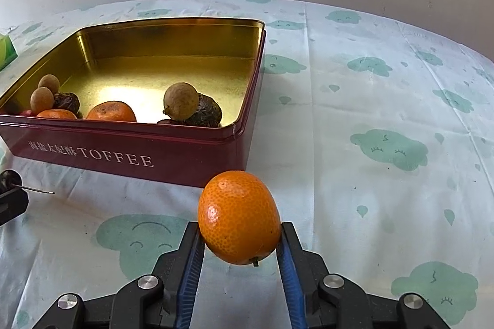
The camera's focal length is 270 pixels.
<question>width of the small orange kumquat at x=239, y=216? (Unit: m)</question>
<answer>0.034 metres.</answer>
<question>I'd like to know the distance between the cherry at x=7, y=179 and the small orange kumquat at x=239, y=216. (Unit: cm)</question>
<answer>17.2 centimetres.</answer>
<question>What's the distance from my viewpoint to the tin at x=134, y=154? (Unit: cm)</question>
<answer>16.3 centimetres.</answer>
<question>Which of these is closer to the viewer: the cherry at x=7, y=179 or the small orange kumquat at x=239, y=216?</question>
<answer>The small orange kumquat.</answer>
